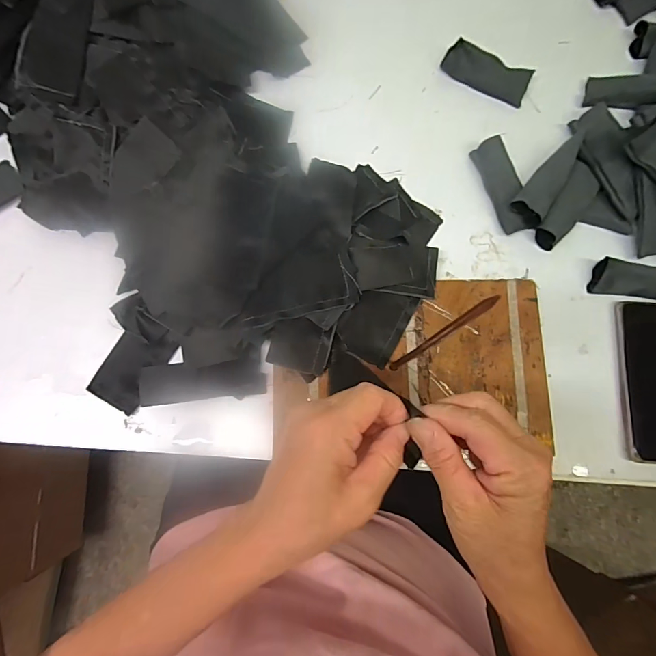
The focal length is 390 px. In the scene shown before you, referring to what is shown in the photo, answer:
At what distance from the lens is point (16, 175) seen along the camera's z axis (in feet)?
1.363

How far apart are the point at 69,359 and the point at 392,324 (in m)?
0.326

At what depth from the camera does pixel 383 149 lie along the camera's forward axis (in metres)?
0.444

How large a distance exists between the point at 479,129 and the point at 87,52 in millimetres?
435

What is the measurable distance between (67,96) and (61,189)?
97 millimetres

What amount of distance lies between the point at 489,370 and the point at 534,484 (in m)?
0.202

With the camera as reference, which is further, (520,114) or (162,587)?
(520,114)

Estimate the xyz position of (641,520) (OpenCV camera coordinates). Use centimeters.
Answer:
(87.5, 53.7, 108.1)

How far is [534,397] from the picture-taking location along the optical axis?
15.16 inches

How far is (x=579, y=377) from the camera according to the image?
41.1 centimetres

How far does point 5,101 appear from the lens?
1.406ft

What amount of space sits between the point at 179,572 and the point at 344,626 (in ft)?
0.380

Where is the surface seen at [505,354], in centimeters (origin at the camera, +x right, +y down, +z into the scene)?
(17.9, 2.7, 39.1)

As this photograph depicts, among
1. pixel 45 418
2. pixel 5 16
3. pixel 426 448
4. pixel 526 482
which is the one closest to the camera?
pixel 526 482

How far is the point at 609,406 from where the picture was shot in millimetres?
396

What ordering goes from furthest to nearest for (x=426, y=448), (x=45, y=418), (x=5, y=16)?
(x=5, y=16) → (x=45, y=418) → (x=426, y=448)

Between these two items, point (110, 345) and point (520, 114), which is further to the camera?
point (520, 114)

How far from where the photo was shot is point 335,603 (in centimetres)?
27.0

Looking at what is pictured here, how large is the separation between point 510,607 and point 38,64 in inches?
24.02

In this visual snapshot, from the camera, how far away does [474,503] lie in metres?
0.210

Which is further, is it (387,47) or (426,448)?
(387,47)

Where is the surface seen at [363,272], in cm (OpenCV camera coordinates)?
(3.5, -5.4, 38.2)

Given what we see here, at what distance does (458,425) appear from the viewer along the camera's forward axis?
0.716ft
